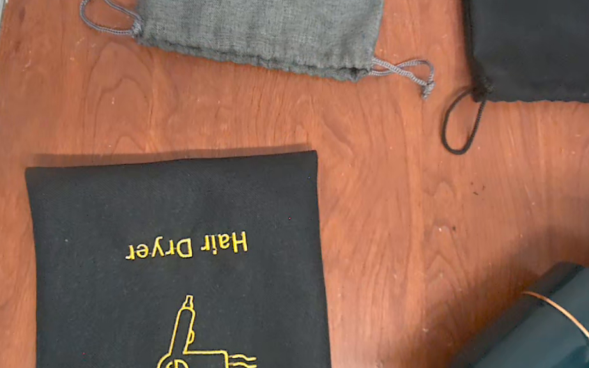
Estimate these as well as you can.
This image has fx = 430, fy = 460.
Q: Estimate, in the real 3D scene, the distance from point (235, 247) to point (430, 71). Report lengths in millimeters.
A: approx 213 millimeters
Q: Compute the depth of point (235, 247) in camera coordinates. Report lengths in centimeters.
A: Estimated at 32.1 centimeters.
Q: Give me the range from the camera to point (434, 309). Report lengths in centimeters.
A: Estimated at 34.5 centimeters.
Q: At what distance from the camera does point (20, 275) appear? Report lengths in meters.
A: I'd say 0.305 meters.
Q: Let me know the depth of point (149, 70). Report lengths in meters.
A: Somewhere near 0.335 meters.
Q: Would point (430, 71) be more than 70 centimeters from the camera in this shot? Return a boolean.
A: False
